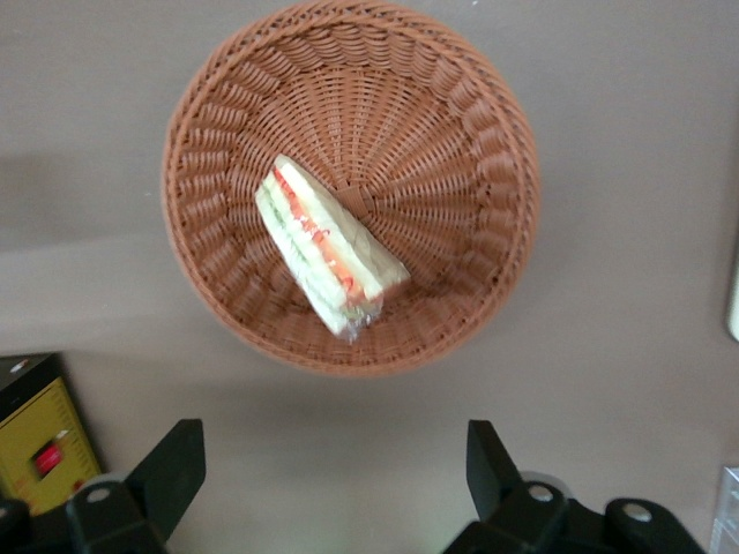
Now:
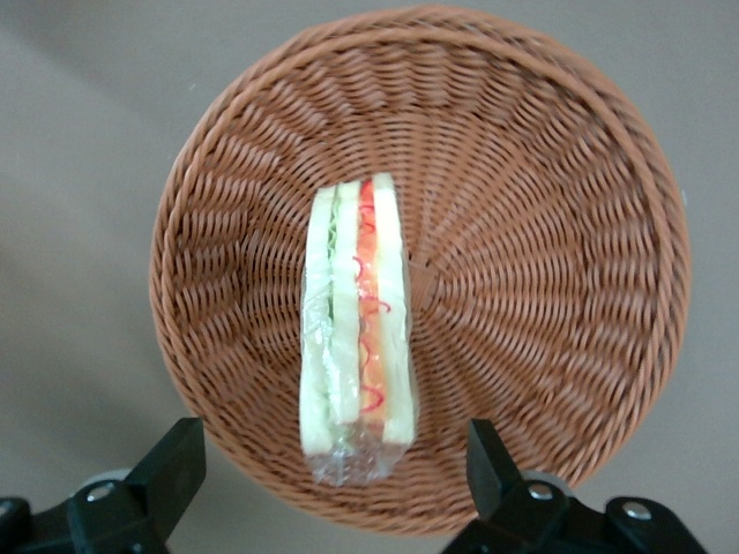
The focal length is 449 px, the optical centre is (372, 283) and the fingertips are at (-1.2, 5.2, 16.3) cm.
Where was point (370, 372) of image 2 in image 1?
[338, 271]
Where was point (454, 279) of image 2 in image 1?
[372, 180]
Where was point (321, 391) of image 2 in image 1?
[320, 299]
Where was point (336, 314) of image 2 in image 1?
[305, 255]
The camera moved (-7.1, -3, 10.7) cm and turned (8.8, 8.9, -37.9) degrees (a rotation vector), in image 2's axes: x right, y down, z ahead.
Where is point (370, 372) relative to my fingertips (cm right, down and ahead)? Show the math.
Match in image 1: (338, 271)
Lens distortion: small
With the camera's turn undone = (338, 271) rotated by (-8.8, -8.9, 37.9) degrees = (264, 294)
Shift in x = 264 - 370 = -106 px
Pixels from centre = 264 - 372 = -108 px
Depth = (focal length × move right - pixels from centre × move ahead) / shift = (449 × (-7.1) - (-108) × 10.7) / (-106) = (-3187.9 - (-1155.6)) / (-106) = -2032.3 / (-106) = 19.2 cm
Right of the camera = (x - centre x) × depth / focal length = (370 - 372) × 19.2 / 449 = -0.1 cm
Down from the camera = (y - centre y) × depth / focal length = (372 - 283) × 19.2 / 449 = 3.8 cm
From the fingertips = (right, down, depth) - fingertips = (-0.1, 3.8, 19.2) - (-1.2, 5.2, 16.3) = (1.1, -1.4, 2.9) cm
Between the fingers? no
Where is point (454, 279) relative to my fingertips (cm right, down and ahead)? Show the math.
Match in image 1: (372, 180)
Lens distortion: small
With the camera's turn undone = (372, 180) rotated by (-8.8, -8.9, 37.9) degrees = (348, 245)
Shift in x = 348 - 454 = -106 px
Pixels from centre = 348 - 372 = -24 px
Depth = (focal length × move right - pixels from centre × move ahead) / shift = (449 × (-7.1) - (-24) × 10.7) / (-106) = (-3187.9 - (-256.8)) / (-106) = -2931.1 / (-106) = 27.7 cm
Right of the camera = (x - centre x) × depth / focal length = (454 - 372) × 27.7 / 449 = 5.1 cm
Down from the camera = (y - centre y) × depth / focal length = (279 - 283) × 27.7 / 449 = -0.2 cm
From the fingertips = (right, down, depth) - fingertips = (5.1, -0.2, 27.7) - (-1.2, 5.2, 16.3) = (6.3, -5.4, 11.4) cm
Between the fingers? no
